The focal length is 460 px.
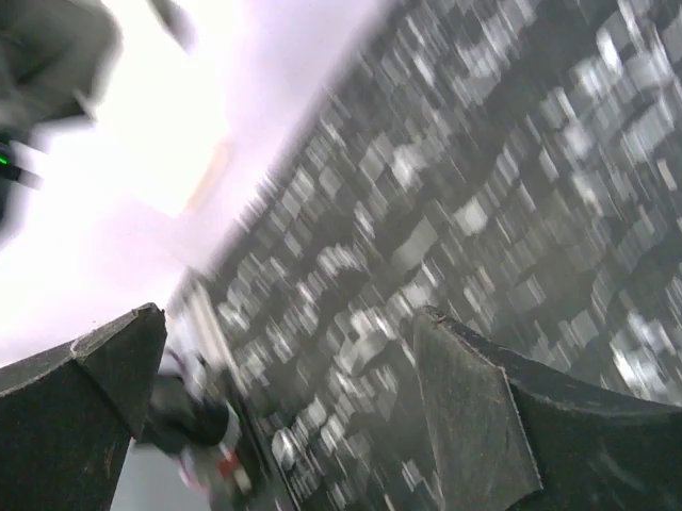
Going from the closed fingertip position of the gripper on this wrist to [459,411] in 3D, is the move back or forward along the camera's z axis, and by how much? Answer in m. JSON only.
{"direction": "back", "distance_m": 0.043}

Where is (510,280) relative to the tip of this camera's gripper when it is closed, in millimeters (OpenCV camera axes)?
(162, 2, 254)

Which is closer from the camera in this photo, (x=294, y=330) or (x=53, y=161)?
(x=294, y=330)

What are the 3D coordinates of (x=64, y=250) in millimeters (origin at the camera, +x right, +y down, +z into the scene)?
(-432, -8, 689)

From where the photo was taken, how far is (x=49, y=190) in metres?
0.635

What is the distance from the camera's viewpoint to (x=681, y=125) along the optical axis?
35.5 cm

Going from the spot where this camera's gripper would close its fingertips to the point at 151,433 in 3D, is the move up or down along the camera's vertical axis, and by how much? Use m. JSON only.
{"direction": "down", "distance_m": 0.176}

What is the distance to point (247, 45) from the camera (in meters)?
0.663

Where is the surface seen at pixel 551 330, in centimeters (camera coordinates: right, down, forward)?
(16.1, 5.8, 36.6)

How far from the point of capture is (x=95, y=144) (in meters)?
0.633

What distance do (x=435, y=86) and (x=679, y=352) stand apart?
0.371 metres

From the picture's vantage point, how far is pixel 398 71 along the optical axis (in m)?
0.607

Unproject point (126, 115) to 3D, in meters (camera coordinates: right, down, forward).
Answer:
(-0.079, -0.052, 0.165)

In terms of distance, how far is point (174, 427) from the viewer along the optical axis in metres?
0.502

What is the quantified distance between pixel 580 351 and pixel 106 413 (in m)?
0.337

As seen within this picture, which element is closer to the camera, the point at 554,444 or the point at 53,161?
the point at 554,444

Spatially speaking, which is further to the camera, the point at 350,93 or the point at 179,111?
the point at 350,93

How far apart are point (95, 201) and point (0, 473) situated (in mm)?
696

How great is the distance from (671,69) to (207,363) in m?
0.630

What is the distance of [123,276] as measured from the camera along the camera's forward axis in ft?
2.481

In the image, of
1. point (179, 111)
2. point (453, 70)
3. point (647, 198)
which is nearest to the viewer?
point (179, 111)

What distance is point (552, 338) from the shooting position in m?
0.363

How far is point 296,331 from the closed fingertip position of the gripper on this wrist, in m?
0.428

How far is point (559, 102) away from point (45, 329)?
2.640ft

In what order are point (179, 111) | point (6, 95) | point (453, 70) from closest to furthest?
point (179, 111)
point (6, 95)
point (453, 70)

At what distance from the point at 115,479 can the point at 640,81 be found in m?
0.451

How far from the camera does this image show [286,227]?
2.171 ft
